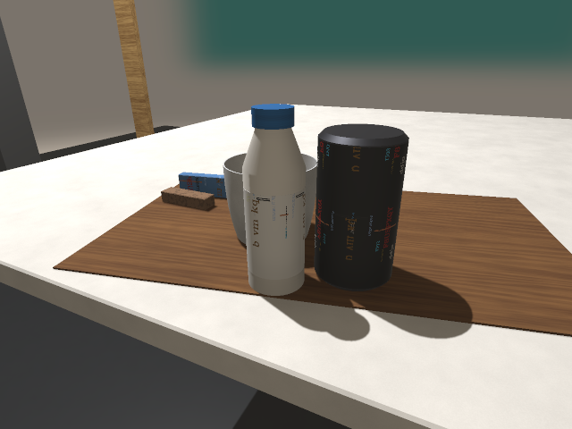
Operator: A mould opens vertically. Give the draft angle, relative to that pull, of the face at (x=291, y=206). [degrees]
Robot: 0
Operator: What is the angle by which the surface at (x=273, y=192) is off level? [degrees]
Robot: 89
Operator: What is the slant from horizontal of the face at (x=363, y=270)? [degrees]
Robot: 90
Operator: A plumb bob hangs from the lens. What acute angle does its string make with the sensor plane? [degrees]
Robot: 24
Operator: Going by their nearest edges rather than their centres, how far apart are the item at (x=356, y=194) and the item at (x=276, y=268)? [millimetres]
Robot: 10
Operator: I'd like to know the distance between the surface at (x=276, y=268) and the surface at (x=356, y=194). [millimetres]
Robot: 82
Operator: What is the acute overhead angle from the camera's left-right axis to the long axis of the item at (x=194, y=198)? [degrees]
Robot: 25
